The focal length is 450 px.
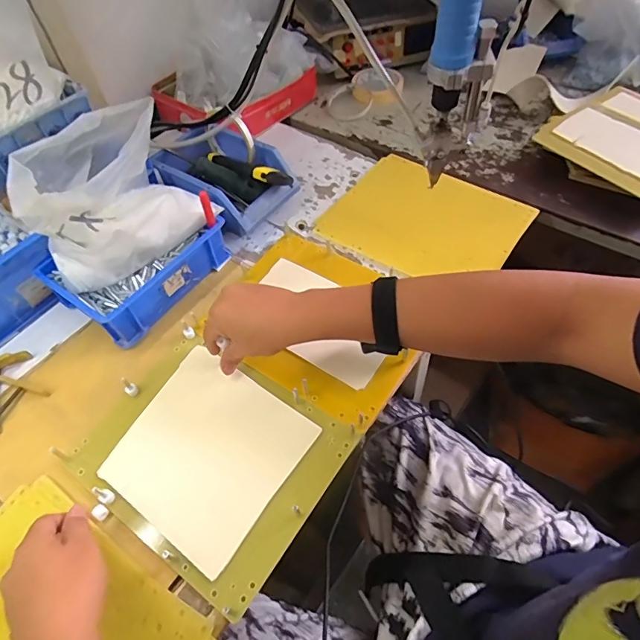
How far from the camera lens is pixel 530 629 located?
0.34 m

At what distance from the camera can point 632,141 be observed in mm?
646

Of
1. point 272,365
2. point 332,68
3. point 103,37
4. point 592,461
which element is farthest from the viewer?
point 592,461

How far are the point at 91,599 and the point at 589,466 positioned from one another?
109.5 centimetres

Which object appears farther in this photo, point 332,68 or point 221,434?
point 332,68

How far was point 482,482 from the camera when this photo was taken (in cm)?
53.7

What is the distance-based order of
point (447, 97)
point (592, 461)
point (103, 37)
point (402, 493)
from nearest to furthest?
point (447, 97), point (402, 493), point (103, 37), point (592, 461)

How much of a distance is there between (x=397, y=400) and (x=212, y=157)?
0.45 meters

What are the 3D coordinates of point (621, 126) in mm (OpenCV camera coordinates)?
(447, -288, 668)

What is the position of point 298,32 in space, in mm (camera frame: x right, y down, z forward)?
(-40, -518, 811)

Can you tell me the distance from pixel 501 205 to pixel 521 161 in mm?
127

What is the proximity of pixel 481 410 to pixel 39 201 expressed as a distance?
1045 millimetres

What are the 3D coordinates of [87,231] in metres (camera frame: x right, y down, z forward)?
(-0.236, -0.089, 0.456)

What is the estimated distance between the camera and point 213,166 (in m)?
0.64

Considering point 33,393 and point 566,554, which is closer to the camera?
point 566,554

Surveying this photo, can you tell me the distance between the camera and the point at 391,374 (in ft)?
1.62

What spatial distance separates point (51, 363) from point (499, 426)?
99.6cm

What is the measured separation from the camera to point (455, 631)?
424 mm

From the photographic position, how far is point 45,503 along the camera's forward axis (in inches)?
17.27

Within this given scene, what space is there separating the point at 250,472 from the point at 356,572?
2.410 ft

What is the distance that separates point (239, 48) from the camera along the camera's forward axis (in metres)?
0.73

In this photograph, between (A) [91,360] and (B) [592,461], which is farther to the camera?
(B) [592,461]

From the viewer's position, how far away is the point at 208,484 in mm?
445
